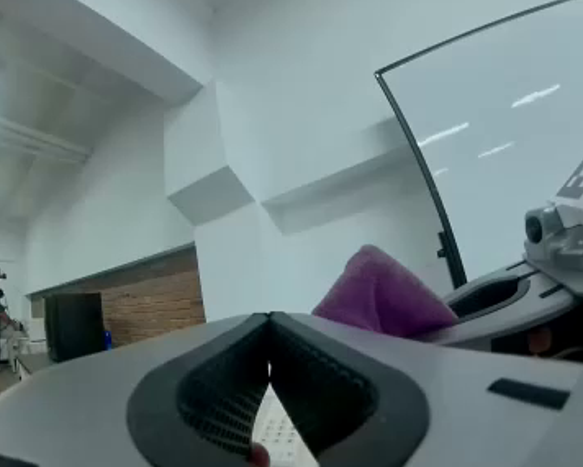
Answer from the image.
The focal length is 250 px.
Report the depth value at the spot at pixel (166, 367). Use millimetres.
about 66mm

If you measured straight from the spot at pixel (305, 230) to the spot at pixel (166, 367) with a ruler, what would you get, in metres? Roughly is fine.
about 1.10m

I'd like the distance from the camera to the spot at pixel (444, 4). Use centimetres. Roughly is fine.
about 77cm

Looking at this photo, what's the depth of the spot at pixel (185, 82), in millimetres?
about 1052mm

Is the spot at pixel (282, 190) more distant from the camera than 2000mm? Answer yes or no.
no

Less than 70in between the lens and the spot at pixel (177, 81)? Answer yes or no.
yes

